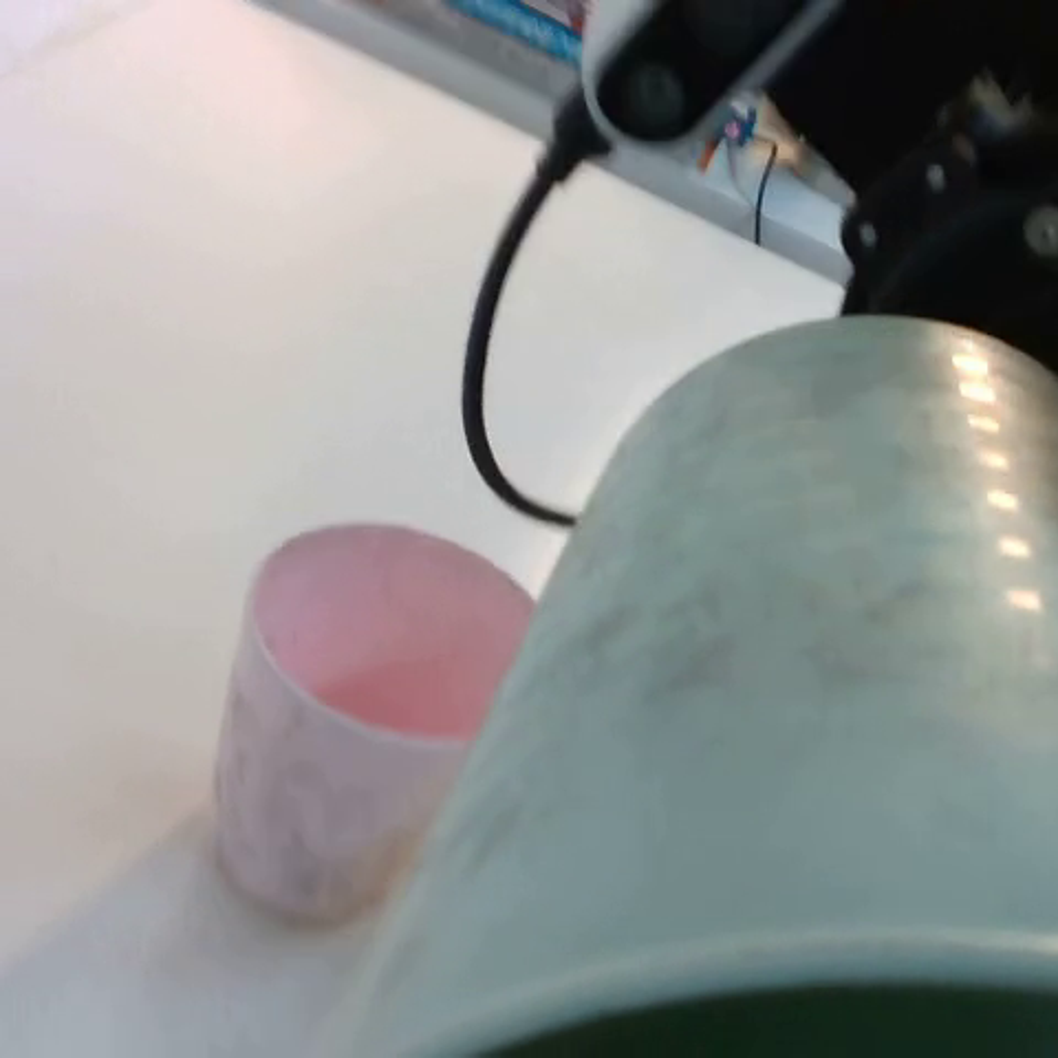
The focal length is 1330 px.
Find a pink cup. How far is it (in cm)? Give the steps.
Pixel: (384, 633)
Endpoints: (251, 894), (424, 537)
Span in pixels = √((424 − 251)² + (894 − 537)²) = 397 px
Physical span ≈ 10.9 cm
Depth = focal length × physical span / span in pixels = 1330 × 10.9 / 397 = 36.5 cm
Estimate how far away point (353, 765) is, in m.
0.33
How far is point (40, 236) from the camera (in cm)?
60.1
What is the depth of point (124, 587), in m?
0.45
